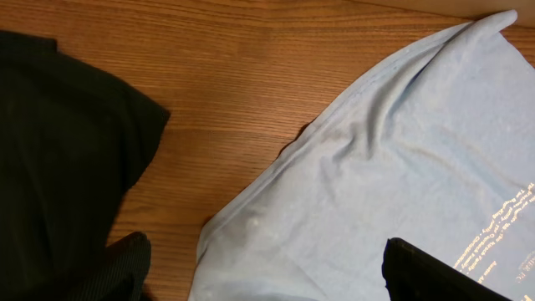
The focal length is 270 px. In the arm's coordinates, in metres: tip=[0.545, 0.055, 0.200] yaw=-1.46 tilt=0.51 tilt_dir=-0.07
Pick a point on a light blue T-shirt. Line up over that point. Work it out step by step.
Light blue T-shirt: pixel (405, 166)
Going straight down, the gripper lands at: (248, 190)
Gap right in the image ~ 0.183 m
Gap up in the image ~ 0.029 m
Image right, in the arm's axes = (cos(yaw), sin(yaw)) = (cos(-1.46), sin(-1.46)) = (0.111, -0.994)
Image up, in the arm's axes = (-sin(yaw), cos(yaw)) = (0.994, 0.111)
Move = gap right * image right + gap up * image up = 0.183 * (0.111, -0.994) + 0.029 * (0.994, 0.111) = (0.049, -0.179) m
New position = tip + move = (0.545, 0.055) + (0.049, -0.179) = (0.594, -0.124) m
Length of the move = sqrt(0.049**2 + (-0.179)**2) = 0.186 m
Lined up to begin with (within 0.02 m)? 0.186 >= 0.02, so no
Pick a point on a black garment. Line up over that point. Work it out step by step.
Black garment: pixel (82, 124)
Going straight down, the gripper lands at: (248, 190)
Gap right in the image ~ -0.171 m
Gap up in the image ~ 0.067 m
Image right, in the arm's axes = (cos(yaw), sin(yaw)) = (cos(-1.46), sin(-1.46)) = (0.111, -0.994)
Image up, in the arm's axes = (-sin(yaw), cos(yaw)) = (0.994, 0.111)
Move = gap right * image right + gap up * image up = -0.171 * (0.111, -0.994) + 0.067 * (0.994, 0.111) = (0.048, 0.177) m
New position = tip + move = (0.545, 0.055) + (0.048, 0.177) = (0.593, 0.232) m
Length of the move = sqrt(0.048**2 + 0.177**2) = 0.183 m
Lined up to begin with (within 0.02 m)? 0.183 >= 0.02, so no
